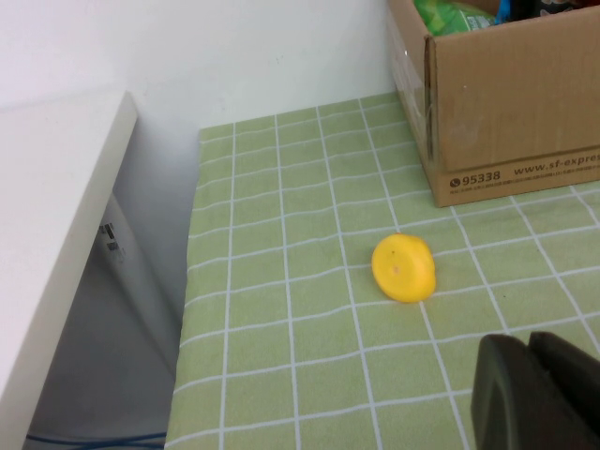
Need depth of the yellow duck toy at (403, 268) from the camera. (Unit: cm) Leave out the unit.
41

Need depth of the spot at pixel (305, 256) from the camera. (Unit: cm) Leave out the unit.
49

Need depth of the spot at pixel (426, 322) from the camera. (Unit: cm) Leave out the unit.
40

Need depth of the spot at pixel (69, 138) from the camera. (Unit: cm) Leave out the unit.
61

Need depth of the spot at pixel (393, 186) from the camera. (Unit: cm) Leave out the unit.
54

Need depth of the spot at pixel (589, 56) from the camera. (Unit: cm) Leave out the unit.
39

